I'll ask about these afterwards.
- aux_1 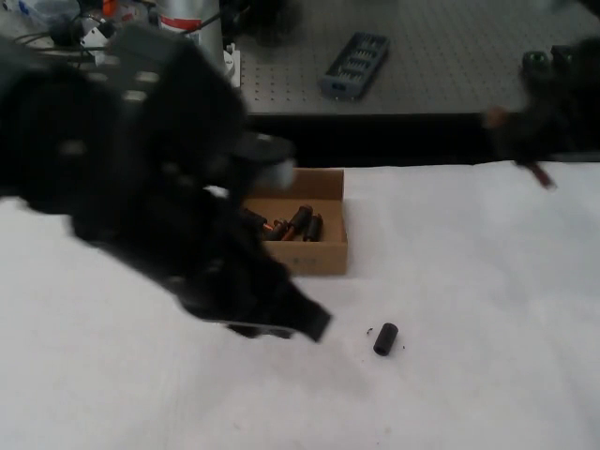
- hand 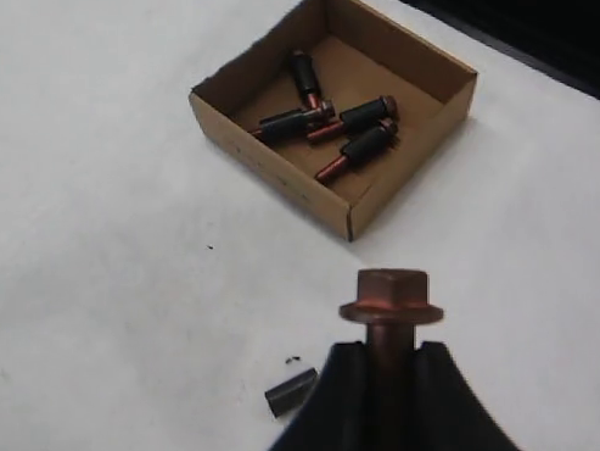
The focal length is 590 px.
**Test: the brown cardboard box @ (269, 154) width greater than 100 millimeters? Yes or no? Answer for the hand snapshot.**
yes

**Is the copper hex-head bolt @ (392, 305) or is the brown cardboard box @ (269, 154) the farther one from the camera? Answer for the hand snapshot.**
the brown cardboard box

